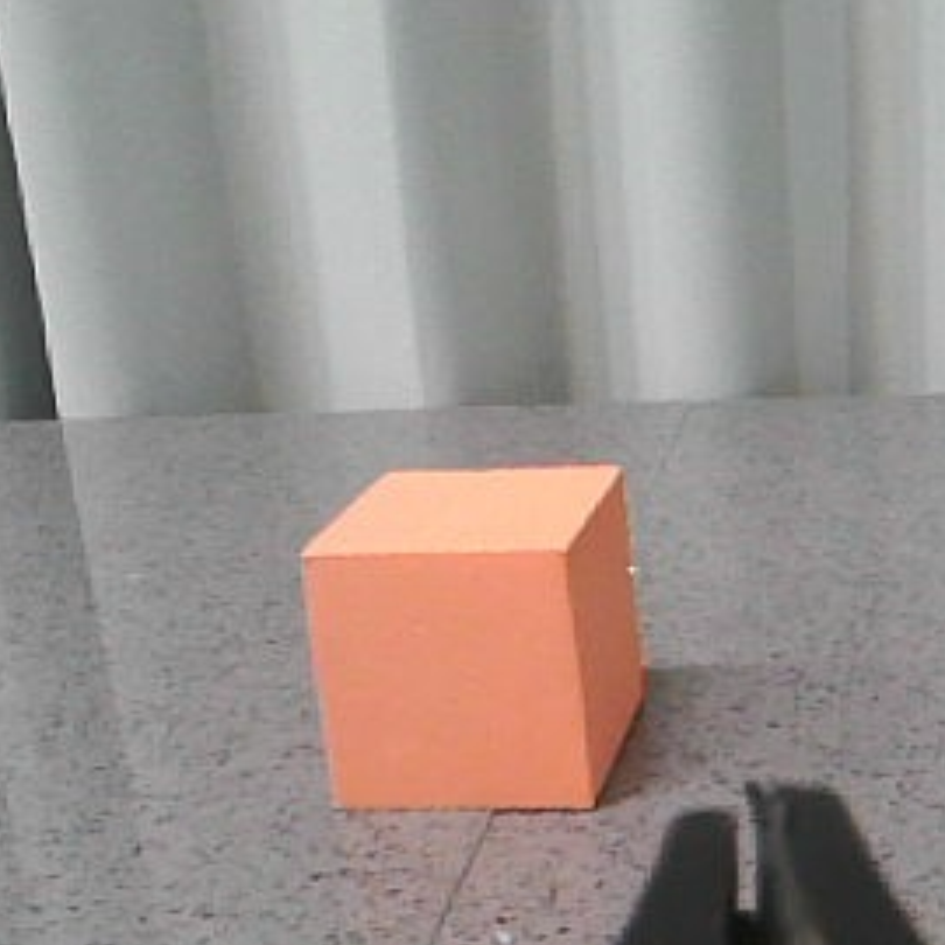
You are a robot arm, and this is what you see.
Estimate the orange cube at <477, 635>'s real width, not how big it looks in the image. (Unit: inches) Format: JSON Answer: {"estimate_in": 3.2}
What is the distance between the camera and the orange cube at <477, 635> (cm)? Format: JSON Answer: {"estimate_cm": 37.9}
